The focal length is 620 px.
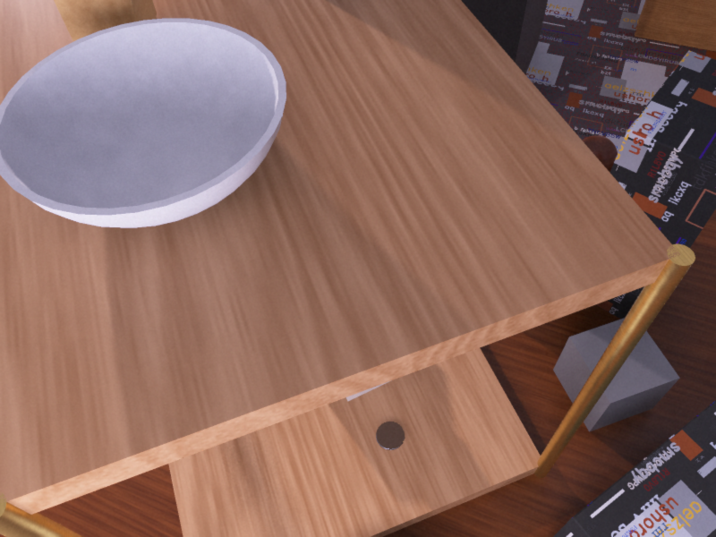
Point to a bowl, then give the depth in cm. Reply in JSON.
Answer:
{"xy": [141, 122], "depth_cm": 26.6}

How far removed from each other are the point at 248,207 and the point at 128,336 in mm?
67

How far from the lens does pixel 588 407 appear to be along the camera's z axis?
12.64 inches

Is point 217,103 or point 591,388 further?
point 591,388

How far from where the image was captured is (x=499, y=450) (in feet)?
1.373

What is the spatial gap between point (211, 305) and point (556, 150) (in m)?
0.150

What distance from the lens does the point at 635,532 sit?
0.332 metres

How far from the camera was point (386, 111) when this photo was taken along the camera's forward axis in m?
0.269

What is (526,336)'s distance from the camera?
19.08 inches

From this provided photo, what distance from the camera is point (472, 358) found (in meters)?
0.459

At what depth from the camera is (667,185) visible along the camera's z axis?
37.7 cm

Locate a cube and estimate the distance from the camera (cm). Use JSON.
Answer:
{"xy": [629, 383], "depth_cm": 40.3}

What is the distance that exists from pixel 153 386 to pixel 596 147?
46.9cm

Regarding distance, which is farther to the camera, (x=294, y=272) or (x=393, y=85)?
(x=393, y=85)

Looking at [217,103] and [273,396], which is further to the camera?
[217,103]

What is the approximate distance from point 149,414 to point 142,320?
0.035 m

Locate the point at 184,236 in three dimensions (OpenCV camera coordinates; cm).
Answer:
(-6.6, -1.2, 23.4)

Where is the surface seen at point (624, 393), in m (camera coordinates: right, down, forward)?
(0.173, 0.081, 0.400)

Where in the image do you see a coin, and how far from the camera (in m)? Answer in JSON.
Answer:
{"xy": [390, 436], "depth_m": 0.425}

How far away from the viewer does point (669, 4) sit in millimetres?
2015
